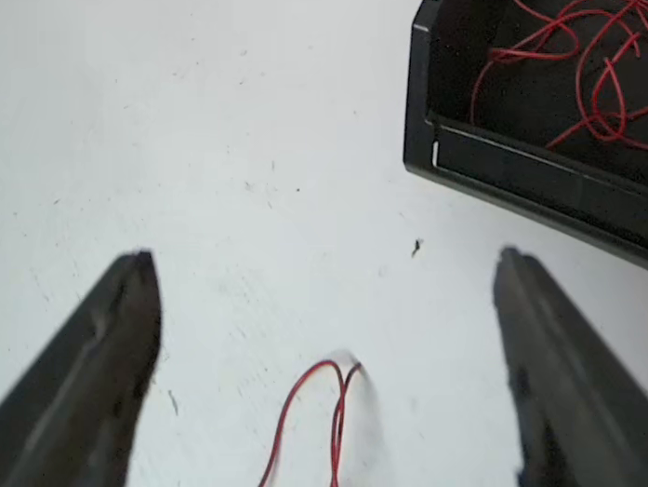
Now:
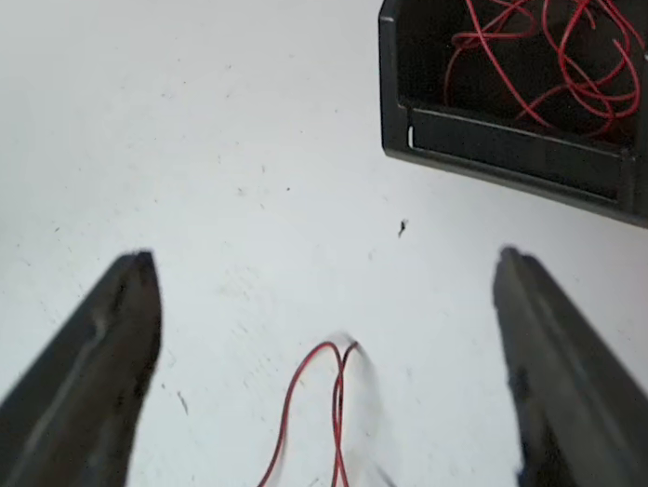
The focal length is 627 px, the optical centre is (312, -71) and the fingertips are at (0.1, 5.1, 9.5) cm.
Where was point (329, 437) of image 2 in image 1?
[325, 462]
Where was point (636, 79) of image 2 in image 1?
out of view
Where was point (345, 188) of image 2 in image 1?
[359, 198]
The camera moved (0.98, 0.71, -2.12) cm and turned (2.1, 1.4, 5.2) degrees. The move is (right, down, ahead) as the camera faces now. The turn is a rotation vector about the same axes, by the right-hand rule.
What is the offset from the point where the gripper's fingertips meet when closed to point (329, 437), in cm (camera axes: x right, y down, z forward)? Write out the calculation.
Match in image 1: (325, 462)
Lens distortion: small
With the camera's turn undone = (325, 462) rotated by (-2.1, -1.4, -5.2) degrees = (361, 499)
Shift in y = 499 - 437 = 62 px
Pixels from centre = 499 - (-71) = 570 px
Depth = (focal length * move down - pixels from centre * move ahead) / shift = (627 * 0.71 - 570 * (-2.12)) / 62 = (445.17 - (-1208.4)) / 62 = 1653.57 / 62 = 26.7 cm
Right of the camera: about 0.7 cm
Down from the camera: about 20.2 cm
Offset = (right, down, depth) - fingertips = (0.7, 20.2, 26.7) - (0.1, 5.1, 9.5) = (0.6, 15.1, 17.2) cm
Would the fingertips close on that exact spot? no
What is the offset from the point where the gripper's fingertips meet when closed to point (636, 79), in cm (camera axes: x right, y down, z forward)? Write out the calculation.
Match in image 1: out of view, so can't triangulate
Depth: about 30.3 cm
Right of the camera: about 15.6 cm
Down from the camera: about 6.7 cm
Offset = (right, down, depth) - fingertips = (15.6, 6.7, 30.3) - (0.1, 5.1, 9.5) = (15.5, 1.6, 20.8) cm
Would the fingertips close on that exact spot? no
